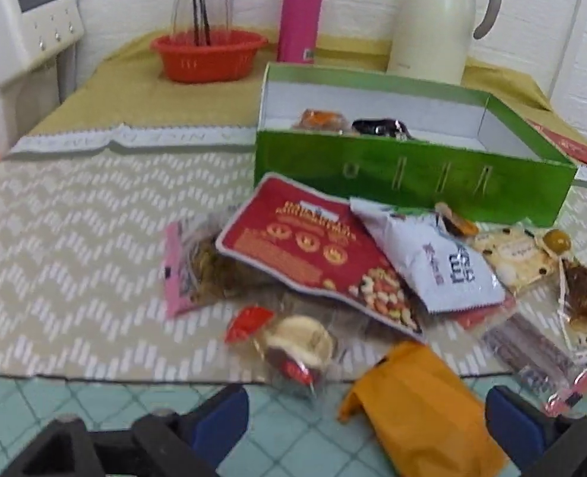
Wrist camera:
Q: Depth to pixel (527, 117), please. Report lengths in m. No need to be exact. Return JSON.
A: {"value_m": 0.69}
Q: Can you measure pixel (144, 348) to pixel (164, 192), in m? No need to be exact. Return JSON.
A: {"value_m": 0.17}
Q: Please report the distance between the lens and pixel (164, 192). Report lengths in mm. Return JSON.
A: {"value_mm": 368}
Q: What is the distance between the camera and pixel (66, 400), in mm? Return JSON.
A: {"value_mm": 201}
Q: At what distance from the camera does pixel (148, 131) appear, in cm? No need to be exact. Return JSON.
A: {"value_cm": 47}
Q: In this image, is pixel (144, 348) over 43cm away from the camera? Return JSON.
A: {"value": false}
